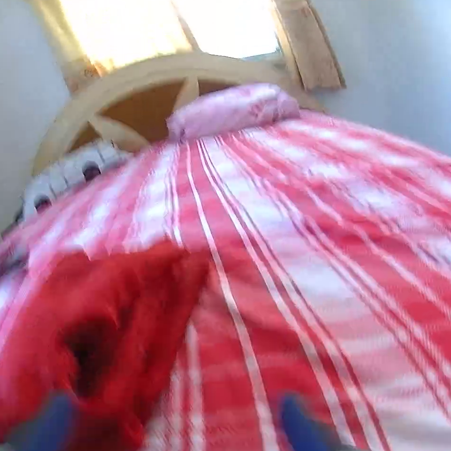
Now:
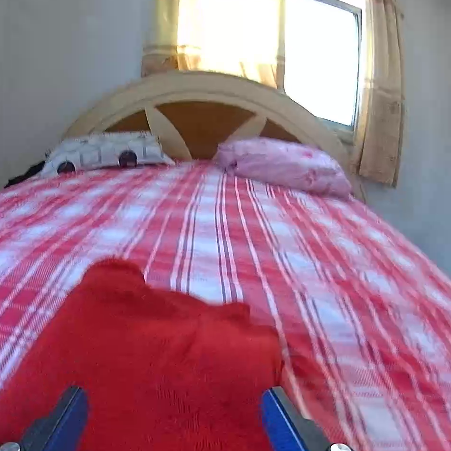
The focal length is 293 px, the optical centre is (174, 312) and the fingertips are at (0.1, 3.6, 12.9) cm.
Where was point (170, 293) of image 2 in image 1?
[107, 258]
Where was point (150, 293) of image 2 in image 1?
[89, 265]
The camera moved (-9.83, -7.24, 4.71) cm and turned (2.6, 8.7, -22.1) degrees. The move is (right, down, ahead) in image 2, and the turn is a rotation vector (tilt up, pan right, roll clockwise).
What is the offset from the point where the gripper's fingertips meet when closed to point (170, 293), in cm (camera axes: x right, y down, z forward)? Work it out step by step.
Match in image 1: (107, 258)
Lens distortion: small
Corrected for the turn = (107, 258) rotated by (-2.6, -8.7, 22.1) degrees = (84, 239)
Parallax in x = 84 − 170 = -86 px
Pixels from centre = 84 − 174 = -90 px
Depth = (focal length × move right − pixels from centre × move ahead) ÷ parallax = (293 × (-9.83) − (-90) × 4.71) ÷ (-86) = (-2880.19 − (-423.9)) ÷ (-86) = -2456.29 ÷ (-86) = 28.6 cm
Right of the camera = (x − centre x) × depth ÷ focal length = (170 − 174) × 28.6 ÷ 293 = -0.4 cm
Down from the camera = (y − centre y) × depth ÷ focal length = (293 − 312) × 28.6 ÷ 293 = -1.9 cm
Offset = (right, down, depth) − fingertips = (-0.4, -1.9, 28.6) − (0.1, 3.6, 12.9) = (-0.5, -5.5, 15.7) cm
Between the fingers? no
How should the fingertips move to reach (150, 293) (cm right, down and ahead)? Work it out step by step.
Match in image 1: (89, 265)
Lens distortion: small
Corrected for the turn = (89, 265) rotated by (-2.6, -8.7, 22.1) degrees = (63, 238)
Parallax in x = 63 − 150 = -87 px
Pixels from centre = 63 − 174 = -111 px
Depth = (focal length × move right − pixels from centre × move ahead) ÷ parallax = (293 × (-9.83) − (-111) × 4.71) ÷ (-87) = (-2880.19 − (-522.81)) ÷ (-87) = -2357.38 ÷ (-87) = 27.1 cm
Right of the camera = (x − centre x) × depth ÷ focal length = (150 − 174) × 27.1 ÷ 293 = -2.2 cm
Down from the camera = (y − centre y) × depth ÷ focal length = (293 − 312) × 27.1 ÷ 293 = -1.8 cm
Offset = (right, down, depth) − fingertips = (-2.2, -1.8, 27.1) − (0.1, 3.6, 12.9) = (-2.3, -5.4, 14.2) cm
Between the fingers? no
